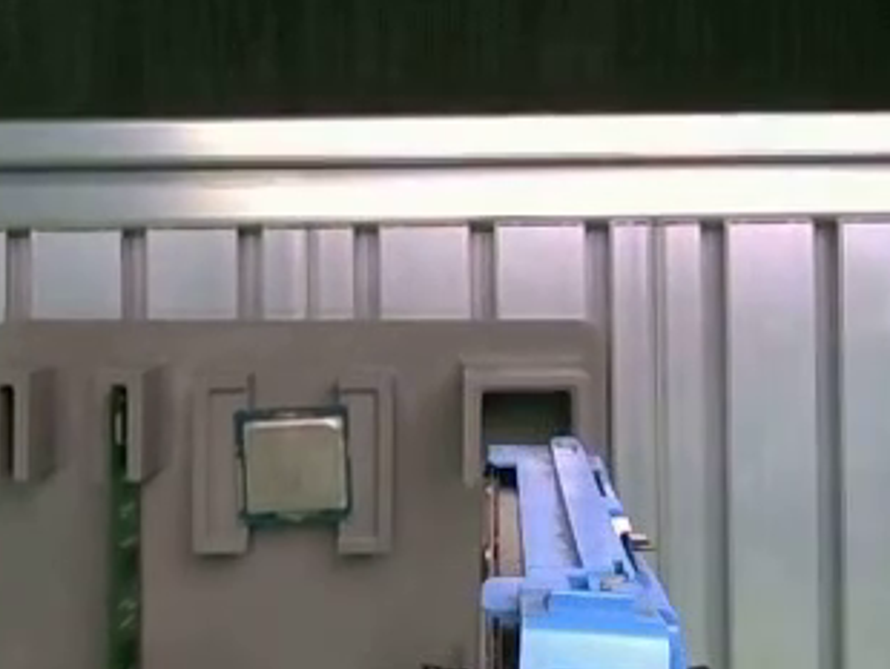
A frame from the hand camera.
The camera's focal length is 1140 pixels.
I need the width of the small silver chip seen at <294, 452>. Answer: 3.4cm
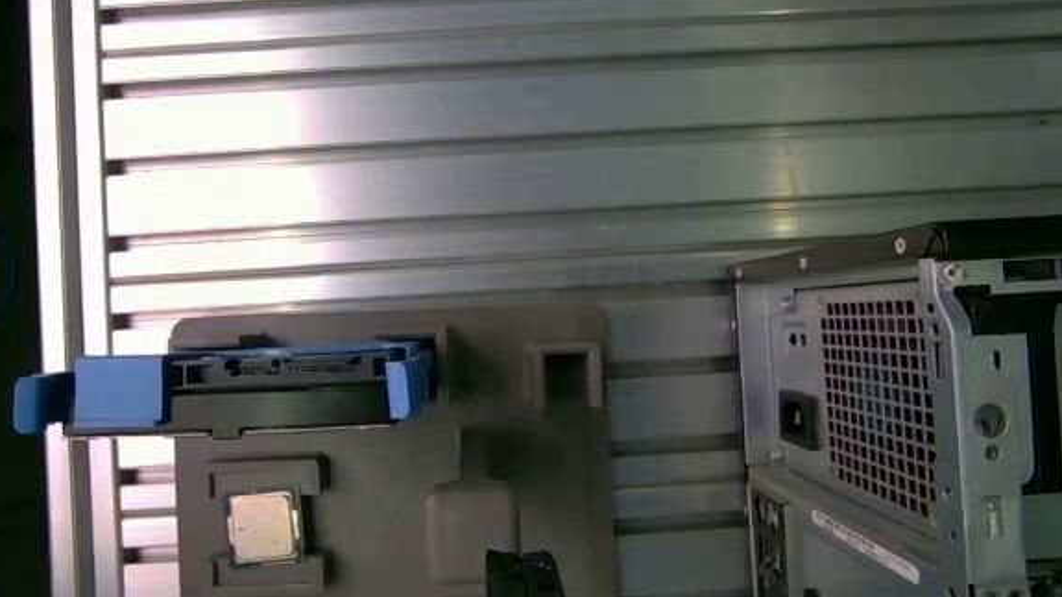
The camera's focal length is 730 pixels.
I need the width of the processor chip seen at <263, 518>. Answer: 3.5cm
